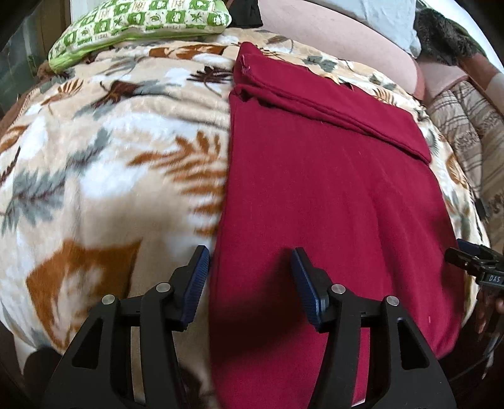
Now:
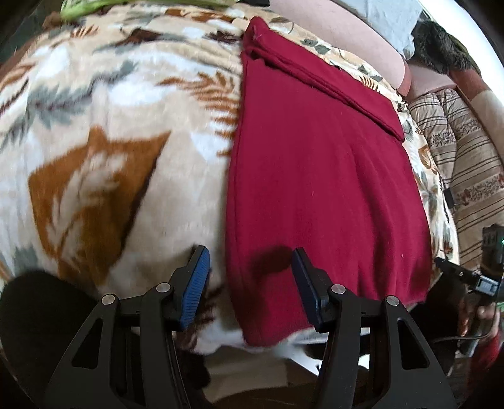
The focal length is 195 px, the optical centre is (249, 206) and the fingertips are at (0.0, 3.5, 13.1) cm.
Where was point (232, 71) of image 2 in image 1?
[218, 125]
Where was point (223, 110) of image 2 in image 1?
[204, 193]
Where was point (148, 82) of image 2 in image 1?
[120, 162]
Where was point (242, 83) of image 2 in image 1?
[230, 141]
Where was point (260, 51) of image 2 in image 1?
[251, 88]
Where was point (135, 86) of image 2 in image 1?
[107, 168]
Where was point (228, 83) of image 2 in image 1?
[211, 146]
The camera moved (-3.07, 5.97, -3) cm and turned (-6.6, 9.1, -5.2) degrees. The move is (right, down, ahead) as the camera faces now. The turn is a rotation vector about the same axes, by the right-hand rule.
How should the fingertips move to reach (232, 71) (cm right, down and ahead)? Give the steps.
In image 1: (218, 125)
Lens distortion: large, but it mostly cancels out here
With the camera's turn undone = (218, 125) rotated by (6.6, -9.1, 5.2) degrees = (192, 89)
Disparity in x = 192 − 232 = -40 px
Pixels from centre = 192 − 249 = -57 px
Depth = (focal length × move right − pixels from centre × move ahead) ÷ disparity = (195 × (-3.07) − (-57) × (-3)) ÷ (-40) = (-598.65 − 171) ÷ (-40) = -769.65 ÷ (-40) = 19.2 cm
Right of the camera ≈ -2.1 cm
Down from the camera ≈ -16.3 cm
Offset = (right, down, depth) − fingertips = (-2.1, -16.3, 19.2) − (0.0, 3.5, 13.1) = (-2.1, -19.8, 6.1) cm
Between the fingers? no
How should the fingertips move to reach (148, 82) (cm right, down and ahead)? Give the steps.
In image 1: (120, 162)
Lens distortion: large, but it mostly cancels out here
With the camera's turn undone = (120, 162) rotated by (6.6, -9.1, 5.2) degrees = (70, 115)
Disparity in x = 70 − 148 = -78 px
Pixels from centre = 70 − 249 = -179 px
Depth = (focal length × move right − pixels from centre × move ahead) ÷ disparity = (195 × (-3.07) − (-179) × (-3)) ÷ (-78) = (-598.65 − 537) ÷ (-78) = -1135.65 ÷ (-78) = 14.6 cm
Right of the camera ≈ -10.1 cm
Down from the camera ≈ -12.4 cm
Offset = (right, down, depth) − fingertips = (-10.1, -12.4, 14.6) − (0.0, 3.5, 13.1) = (-10.1, -15.9, 1.5) cm
Between the fingers? no
